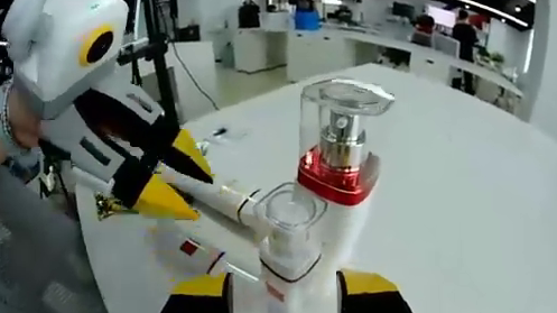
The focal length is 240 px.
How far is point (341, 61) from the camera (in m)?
2.40
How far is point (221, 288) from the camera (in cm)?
8.6
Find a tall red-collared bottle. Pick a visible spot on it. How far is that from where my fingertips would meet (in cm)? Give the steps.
Where the fingertips would meet: pixel (304, 266), depth: about 12.8 cm
Tall red-collared bottle: pixel (339, 168), depth: about 10.8 cm
Forward = object depth - fingertip depth = 10.8 - 12.8 = -2.0 cm
Right of the fingertips: about 1.4 cm
Down from the fingertips: about -5.6 cm
Straight-line distance = sqrt(forward^2 + right^2 + down^2) = sqrt((-2.0)^2 + 1.4^2 + (-5.6)^2) = 6.1 cm
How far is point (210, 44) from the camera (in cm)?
182.9
